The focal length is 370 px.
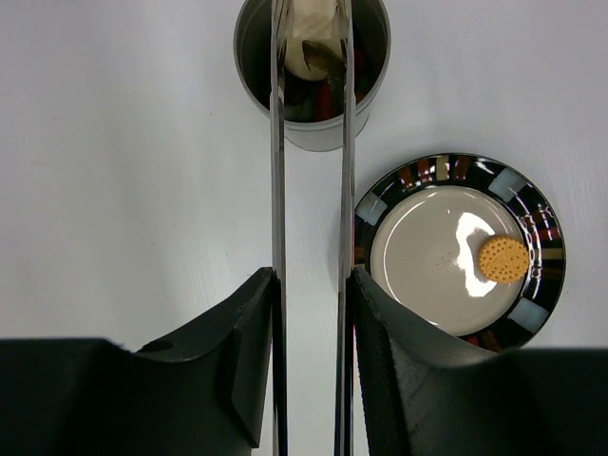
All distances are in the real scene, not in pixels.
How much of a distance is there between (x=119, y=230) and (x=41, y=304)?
0.14 meters

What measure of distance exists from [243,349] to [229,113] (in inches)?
14.15

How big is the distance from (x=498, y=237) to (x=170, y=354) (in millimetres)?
380

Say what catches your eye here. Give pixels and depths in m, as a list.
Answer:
- lunch box [375,57]: 0.268 m
- striped plate [532,203]: 0.365 m

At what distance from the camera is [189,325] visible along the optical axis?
90mm

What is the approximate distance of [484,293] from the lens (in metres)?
0.39

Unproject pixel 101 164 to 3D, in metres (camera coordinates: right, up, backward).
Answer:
(-0.237, 0.073, -0.420)

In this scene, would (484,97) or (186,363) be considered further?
(484,97)

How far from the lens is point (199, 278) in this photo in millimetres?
422

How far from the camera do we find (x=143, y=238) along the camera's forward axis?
42.4 cm

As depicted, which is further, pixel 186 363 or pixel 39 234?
pixel 39 234

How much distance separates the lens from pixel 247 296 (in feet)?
0.36

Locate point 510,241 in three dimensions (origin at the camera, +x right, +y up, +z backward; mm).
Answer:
(202, -13, -369)

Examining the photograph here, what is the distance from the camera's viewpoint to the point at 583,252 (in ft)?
1.27

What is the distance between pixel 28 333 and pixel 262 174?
13.66 inches

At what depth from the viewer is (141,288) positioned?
1.407 ft

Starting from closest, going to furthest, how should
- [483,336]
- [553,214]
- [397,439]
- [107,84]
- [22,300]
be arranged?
1. [397,439]
2. [553,214]
3. [483,336]
4. [107,84]
5. [22,300]

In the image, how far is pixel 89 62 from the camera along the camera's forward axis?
1.350 ft
